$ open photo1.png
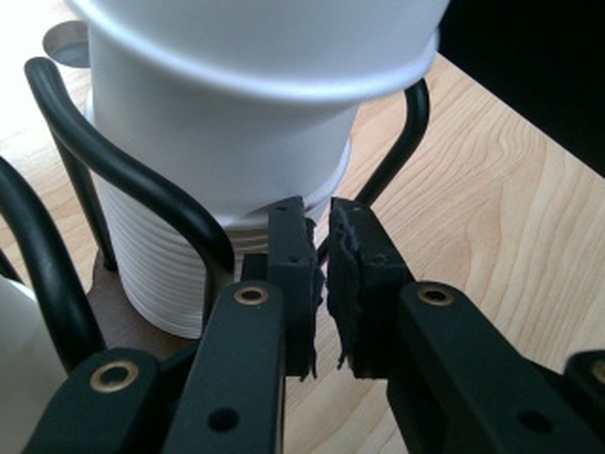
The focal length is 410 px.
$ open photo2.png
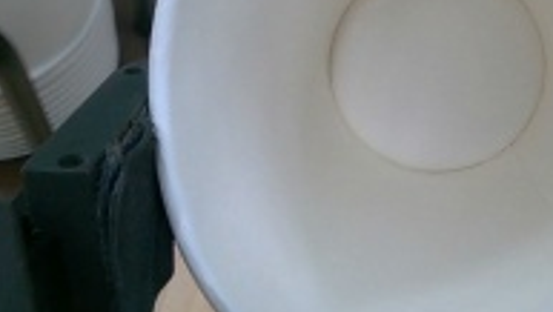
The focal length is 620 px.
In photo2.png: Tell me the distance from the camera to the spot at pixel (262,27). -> 9.9 cm
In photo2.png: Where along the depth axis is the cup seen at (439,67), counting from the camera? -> 13.3 cm
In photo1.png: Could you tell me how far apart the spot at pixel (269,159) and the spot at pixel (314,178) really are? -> 1.1 cm
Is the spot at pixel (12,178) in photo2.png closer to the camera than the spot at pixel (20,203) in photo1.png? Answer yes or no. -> no
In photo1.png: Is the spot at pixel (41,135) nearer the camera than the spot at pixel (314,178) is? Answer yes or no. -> no
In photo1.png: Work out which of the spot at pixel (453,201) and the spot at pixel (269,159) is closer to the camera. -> the spot at pixel (269,159)
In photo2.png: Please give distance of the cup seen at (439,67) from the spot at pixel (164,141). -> 7.3 cm
